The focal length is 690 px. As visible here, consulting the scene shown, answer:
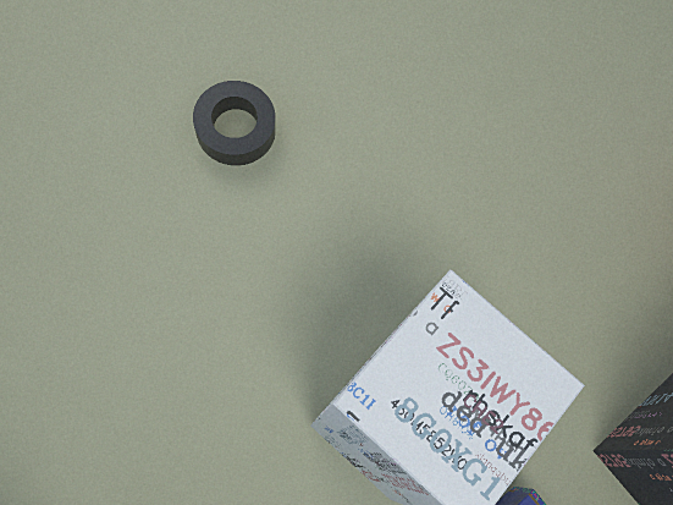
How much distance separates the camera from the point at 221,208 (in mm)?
486

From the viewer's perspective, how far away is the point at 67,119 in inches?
19.53

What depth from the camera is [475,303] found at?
0.894ft

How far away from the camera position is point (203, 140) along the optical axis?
0.479 m

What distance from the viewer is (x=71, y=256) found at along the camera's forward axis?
469 millimetres

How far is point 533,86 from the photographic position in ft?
1.753

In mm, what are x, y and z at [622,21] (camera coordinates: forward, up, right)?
(558, 188, 233)

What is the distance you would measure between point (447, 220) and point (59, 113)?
28.8 cm

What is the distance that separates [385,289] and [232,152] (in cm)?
14.2

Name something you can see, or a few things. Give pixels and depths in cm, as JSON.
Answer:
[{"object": "box", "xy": [448, 406], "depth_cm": 26.0}]

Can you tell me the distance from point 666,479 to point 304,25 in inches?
15.71

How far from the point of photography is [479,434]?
0.847ft

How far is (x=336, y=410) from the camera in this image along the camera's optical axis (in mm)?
265

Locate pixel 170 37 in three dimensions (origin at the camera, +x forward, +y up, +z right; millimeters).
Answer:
(521, 161, -124)
